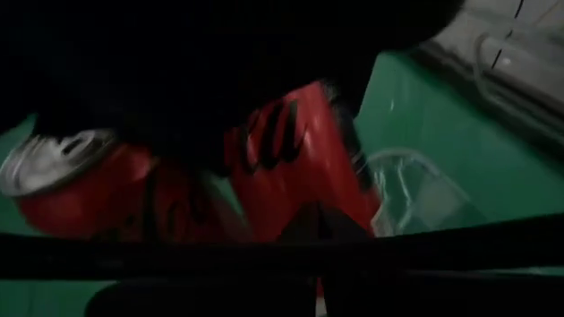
est. distance point x=531, y=202 to point x=34, y=293 (cm): 34.3
Euclidean point x=394, y=95–point x=417, y=68 (cm): 4.4
viewer distance to point x=475, y=91 (cm): 23.8
point x=546, y=107 observed depth (cm): 20.2
dist point x=248, y=177 to point x=475, y=91 (cm): 22.3
front-most of point x=34, y=293, point x=417, y=68: point x=34, y=293
camera proximity point x=394, y=95 vs point x=531, y=202: point x=531, y=202
